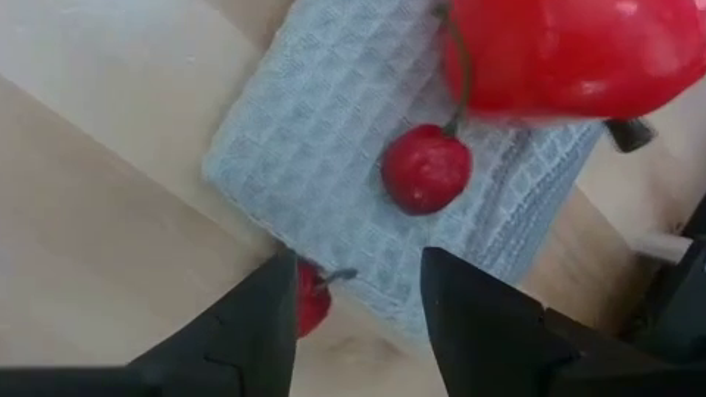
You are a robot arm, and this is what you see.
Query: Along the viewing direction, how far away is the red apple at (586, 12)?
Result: ~9.8 centimetres
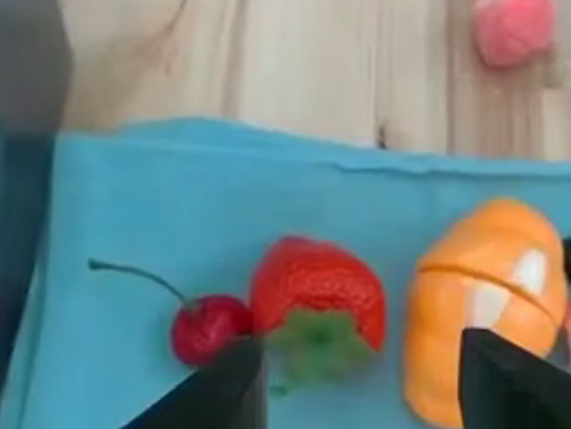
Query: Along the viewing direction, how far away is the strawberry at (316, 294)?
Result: ~19.2 centimetres
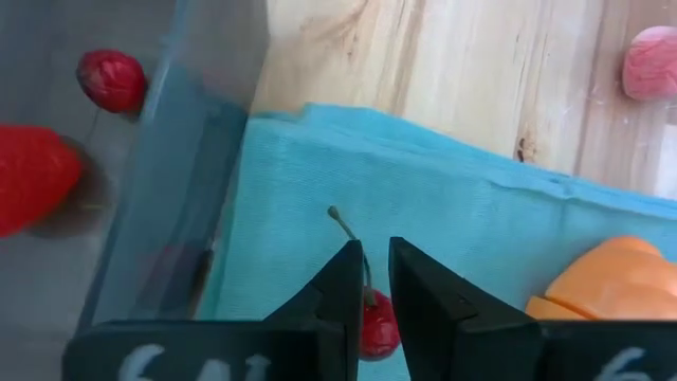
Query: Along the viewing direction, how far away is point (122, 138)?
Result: ~13.5 centimetres
